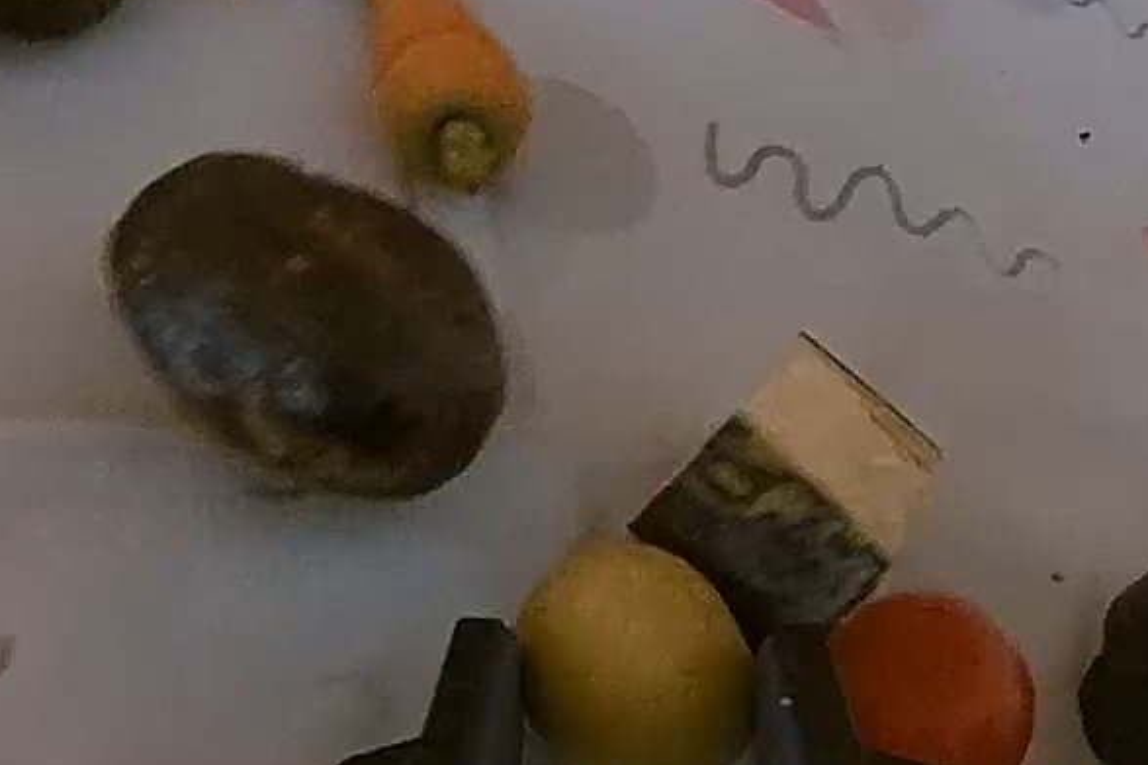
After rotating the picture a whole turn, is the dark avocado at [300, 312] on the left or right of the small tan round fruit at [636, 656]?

left

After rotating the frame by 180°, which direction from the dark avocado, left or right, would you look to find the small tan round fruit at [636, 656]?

left

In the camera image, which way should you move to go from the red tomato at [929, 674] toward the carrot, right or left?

left

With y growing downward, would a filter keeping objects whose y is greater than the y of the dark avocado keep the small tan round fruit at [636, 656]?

yes

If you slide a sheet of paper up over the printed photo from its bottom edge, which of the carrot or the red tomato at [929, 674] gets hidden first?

the red tomato

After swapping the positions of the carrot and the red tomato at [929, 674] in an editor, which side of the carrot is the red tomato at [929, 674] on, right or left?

left

